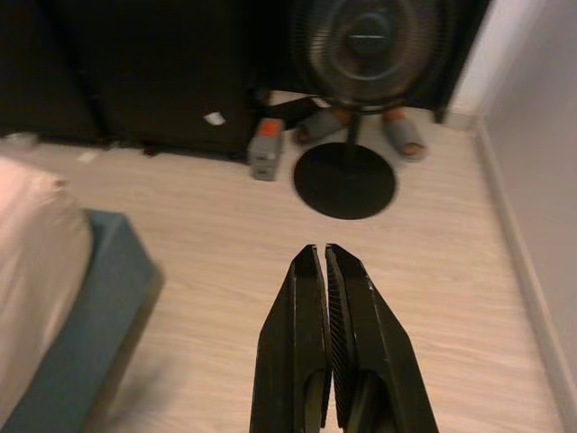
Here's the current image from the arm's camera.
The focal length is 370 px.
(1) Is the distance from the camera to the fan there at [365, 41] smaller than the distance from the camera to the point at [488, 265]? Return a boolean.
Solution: true
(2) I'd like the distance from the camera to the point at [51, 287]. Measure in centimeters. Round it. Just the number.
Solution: 49
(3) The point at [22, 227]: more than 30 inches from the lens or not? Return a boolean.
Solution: false
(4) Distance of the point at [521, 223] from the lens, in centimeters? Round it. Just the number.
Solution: 92
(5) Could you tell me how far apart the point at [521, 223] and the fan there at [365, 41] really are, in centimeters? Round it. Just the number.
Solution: 59
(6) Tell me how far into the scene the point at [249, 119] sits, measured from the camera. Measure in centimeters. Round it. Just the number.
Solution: 103
